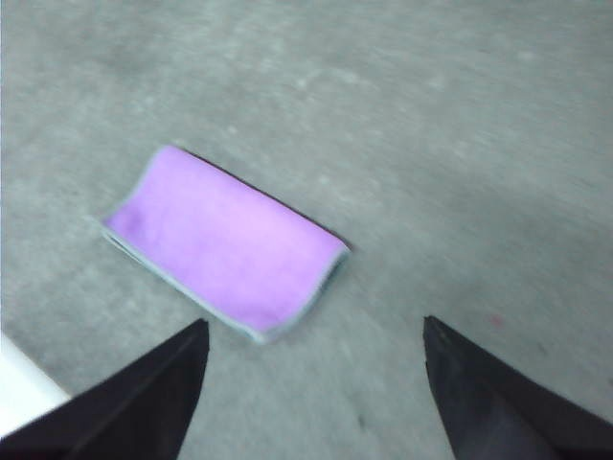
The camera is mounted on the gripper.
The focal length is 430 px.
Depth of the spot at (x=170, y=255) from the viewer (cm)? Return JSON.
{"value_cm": 42.4}
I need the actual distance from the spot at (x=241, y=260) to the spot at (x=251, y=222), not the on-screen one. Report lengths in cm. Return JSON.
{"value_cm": 3.7}
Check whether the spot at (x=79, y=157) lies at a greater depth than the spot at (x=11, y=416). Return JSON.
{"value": true}
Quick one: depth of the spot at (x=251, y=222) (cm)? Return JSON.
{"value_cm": 41.2}
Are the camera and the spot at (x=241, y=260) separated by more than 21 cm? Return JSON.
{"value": true}
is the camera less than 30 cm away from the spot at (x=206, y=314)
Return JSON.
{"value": false}
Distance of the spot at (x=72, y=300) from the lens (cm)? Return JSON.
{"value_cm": 43.5}
